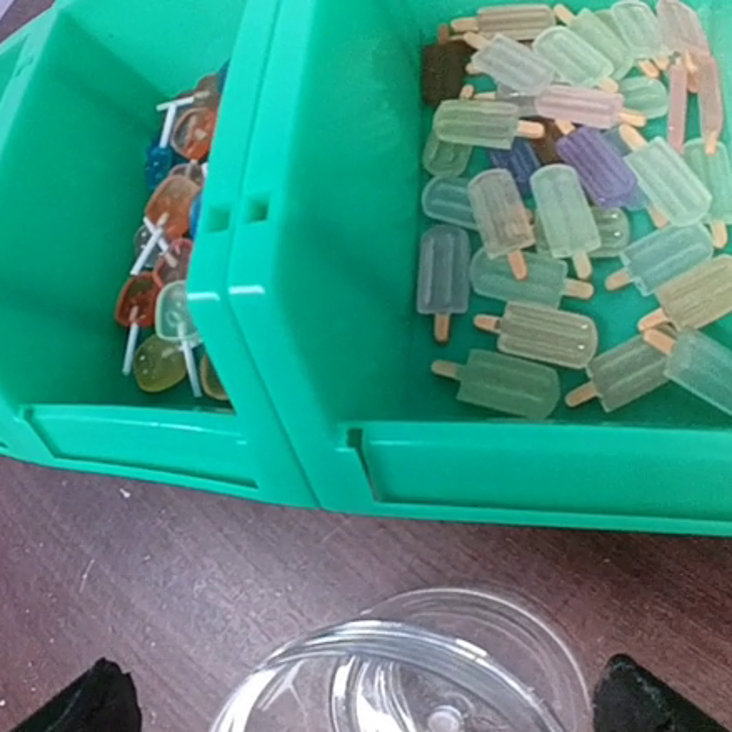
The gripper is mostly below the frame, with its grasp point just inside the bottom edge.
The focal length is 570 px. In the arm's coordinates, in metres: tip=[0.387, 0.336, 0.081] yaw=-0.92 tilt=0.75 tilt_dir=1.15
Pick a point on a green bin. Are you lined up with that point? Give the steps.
Green bin: pixel (384, 437)
Where the gripper would land if lowered straight down: (455, 634)
Error right in the picture ≈ -0.001 m
Error up in the picture ≈ 0.050 m
Picture right, in the arm's axes = (cos(yaw), sin(yaw)) = (cos(-0.92), sin(-0.92)) = (0.606, -0.796)
Picture up, in the arm's axes = (-sin(yaw), cos(yaw)) = (0.796, 0.606)
Move = error right × picture right + error up × picture up = -0.001 × (0.606, -0.796) + 0.050 × (0.796, 0.606) = (0.039, 0.031) m
New position = tip + move = (0.387, 0.336) + (0.039, 0.031) = (0.426, 0.367) m
Length of the move = √(0.039² + 0.031²) = 0.050 m
Lined up (within 0.02 m)? 0.050 ≥ 0.02, so no
